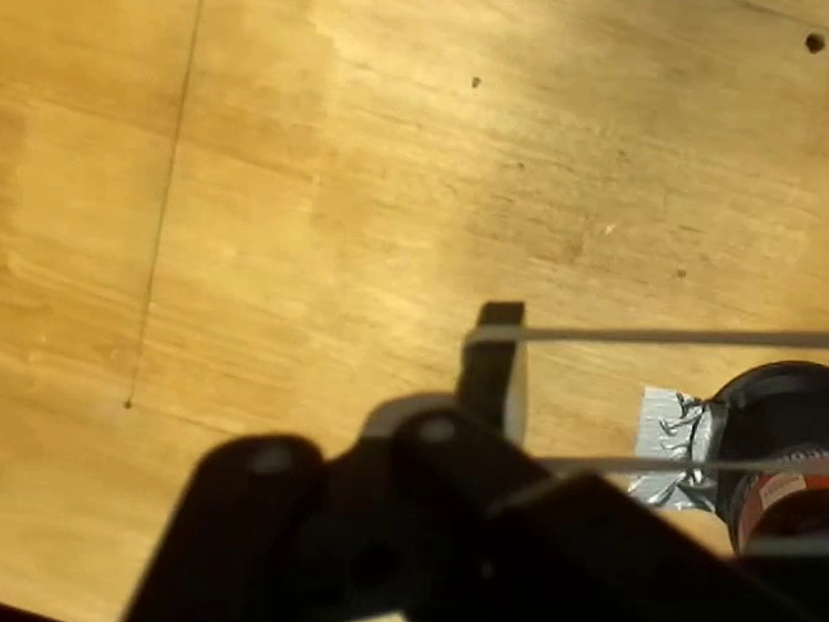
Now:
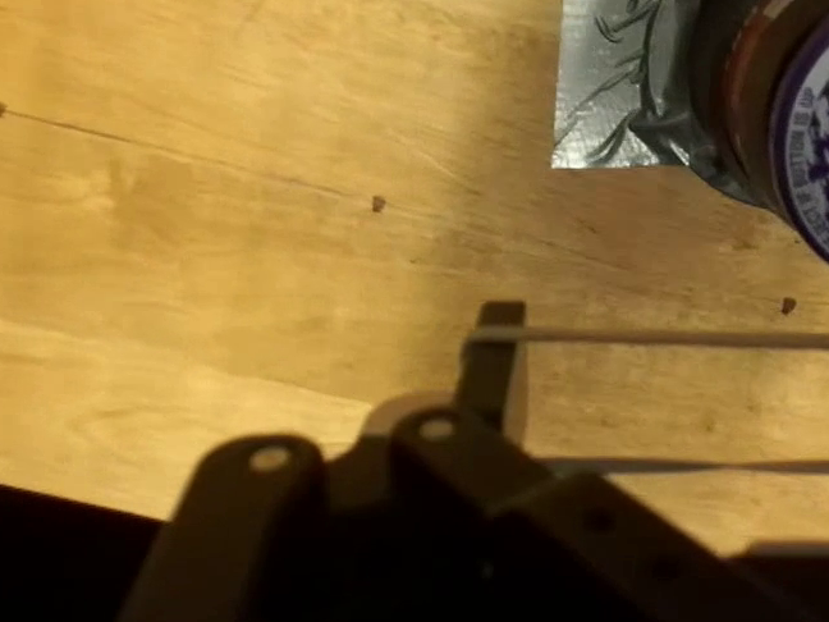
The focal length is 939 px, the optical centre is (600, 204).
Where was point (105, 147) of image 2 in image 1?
hidden
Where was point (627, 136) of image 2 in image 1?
[675, 491]
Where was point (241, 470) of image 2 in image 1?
on the gripper
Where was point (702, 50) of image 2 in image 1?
[725, 463]
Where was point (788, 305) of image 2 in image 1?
hidden
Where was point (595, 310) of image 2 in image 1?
hidden
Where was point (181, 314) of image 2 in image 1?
hidden
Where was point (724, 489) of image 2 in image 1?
out of view
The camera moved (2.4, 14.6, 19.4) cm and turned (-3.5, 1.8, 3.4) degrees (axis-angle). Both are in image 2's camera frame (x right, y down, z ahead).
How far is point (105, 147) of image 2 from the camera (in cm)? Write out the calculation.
In image 1: hidden, so can't triangulate
Depth by eye: about 32.9 cm
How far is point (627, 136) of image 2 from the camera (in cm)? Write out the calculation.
In image 1: (675, 491)
Lens distortion: small
Corrected for the turn = (675, 491) rotated by (3.5, -1.8, -3.4) degrees = (659, 425)
Disparity in y = 425 - 136 = 289 px
Pixels from centre = 425 - 204 = 221 px
Depth = (focal length * move down - pixels from centre * move ahead) / disparity = (939 * 14.6 - 221 * 19.4) / 289 = (13709.4 - 4287.4) / 289 = 9422 / 289 = 32.6 cm
